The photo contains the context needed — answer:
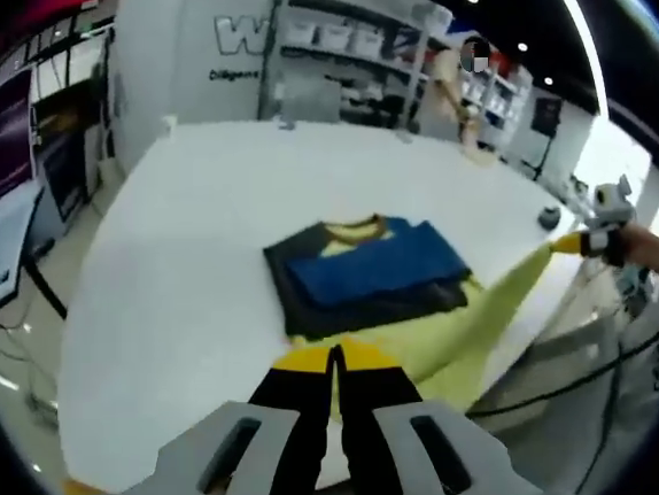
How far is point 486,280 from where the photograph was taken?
40.3 centimetres

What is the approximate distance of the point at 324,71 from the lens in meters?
2.29

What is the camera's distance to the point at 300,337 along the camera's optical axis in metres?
0.27

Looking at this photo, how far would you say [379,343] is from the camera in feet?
0.92

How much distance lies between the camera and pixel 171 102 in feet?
5.62

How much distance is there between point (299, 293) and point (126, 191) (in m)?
0.50

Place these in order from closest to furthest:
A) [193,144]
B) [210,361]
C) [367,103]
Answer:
[210,361], [193,144], [367,103]

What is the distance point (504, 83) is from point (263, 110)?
3.67 m

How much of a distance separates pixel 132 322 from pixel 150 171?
468 mm

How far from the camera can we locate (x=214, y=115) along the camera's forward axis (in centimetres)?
216.0

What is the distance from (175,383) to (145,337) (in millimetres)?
73

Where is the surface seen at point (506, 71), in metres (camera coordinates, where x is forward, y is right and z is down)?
(2.513, 3.085, -2.976)

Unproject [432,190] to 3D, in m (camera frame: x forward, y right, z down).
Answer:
(0.678, 0.311, -0.171)

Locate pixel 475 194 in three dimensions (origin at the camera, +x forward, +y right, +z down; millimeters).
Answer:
(752, 527, -184)

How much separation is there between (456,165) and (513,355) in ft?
3.07

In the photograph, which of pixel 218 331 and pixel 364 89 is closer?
pixel 218 331

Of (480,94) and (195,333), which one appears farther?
(480,94)

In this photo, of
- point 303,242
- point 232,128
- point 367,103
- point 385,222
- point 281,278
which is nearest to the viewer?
point 281,278

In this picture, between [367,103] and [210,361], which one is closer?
[210,361]

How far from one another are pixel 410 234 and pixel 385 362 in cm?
39.5

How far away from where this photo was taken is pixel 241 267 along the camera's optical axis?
0.34m

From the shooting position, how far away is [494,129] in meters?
3.08

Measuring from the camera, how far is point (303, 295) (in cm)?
30.9
